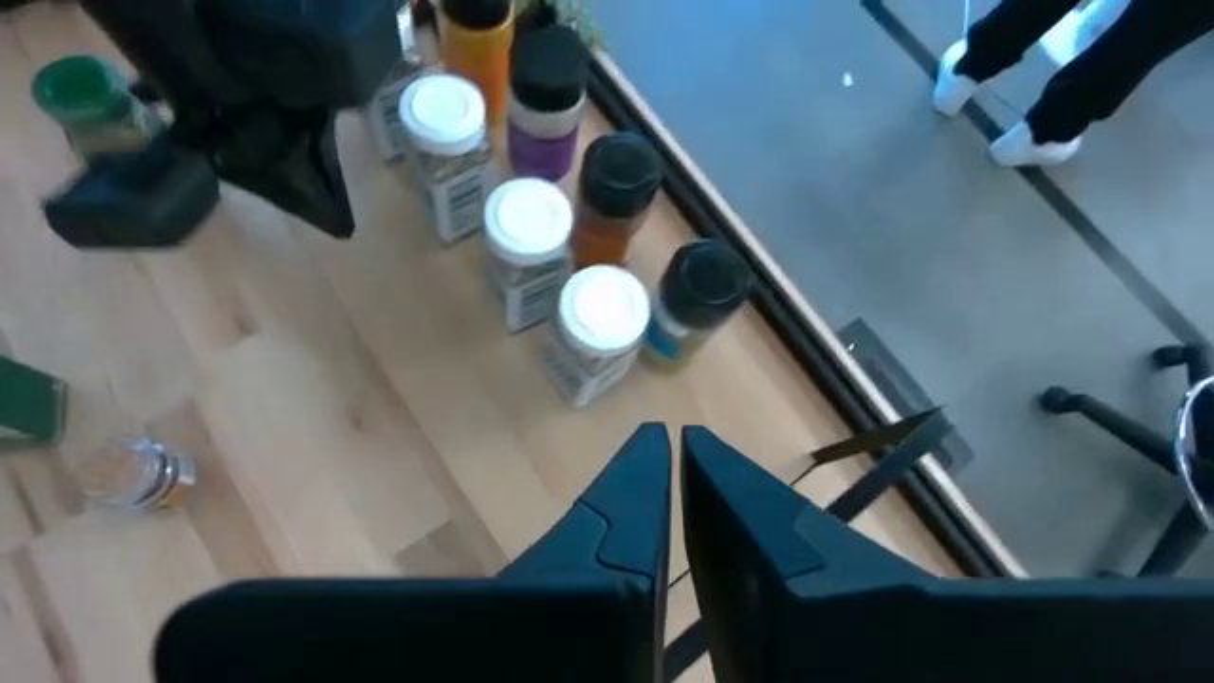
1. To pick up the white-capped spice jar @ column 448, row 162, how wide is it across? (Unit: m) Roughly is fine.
0.05 metres.
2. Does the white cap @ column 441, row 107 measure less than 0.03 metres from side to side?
No.
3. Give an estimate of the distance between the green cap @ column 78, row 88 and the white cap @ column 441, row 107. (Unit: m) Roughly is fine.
0.21 metres.
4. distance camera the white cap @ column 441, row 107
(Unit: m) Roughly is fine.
0.33 metres.
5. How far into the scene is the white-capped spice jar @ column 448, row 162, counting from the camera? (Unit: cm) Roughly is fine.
34 centimetres.
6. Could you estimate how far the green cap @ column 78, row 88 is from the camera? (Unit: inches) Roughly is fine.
14 inches.
